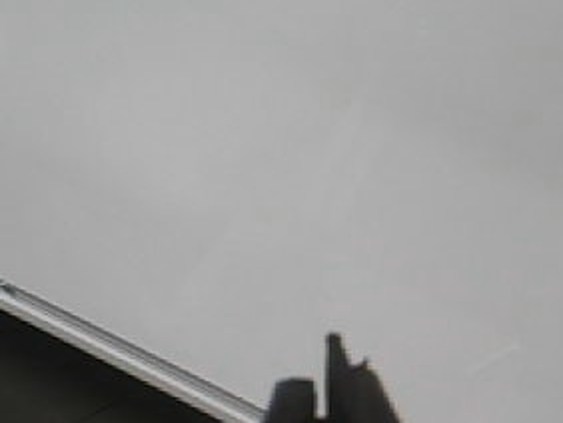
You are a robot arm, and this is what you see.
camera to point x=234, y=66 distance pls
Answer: Maybe 46.3 cm.
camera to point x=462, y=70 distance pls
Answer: Maybe 41.6 cm.
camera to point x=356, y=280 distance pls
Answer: Maybe 46.9 cm.
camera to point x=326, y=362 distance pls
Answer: Maybe 49.1 cm.
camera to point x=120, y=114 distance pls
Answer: Maybe 49.9 cm.
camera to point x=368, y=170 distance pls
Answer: Maybe 44.9 cm.
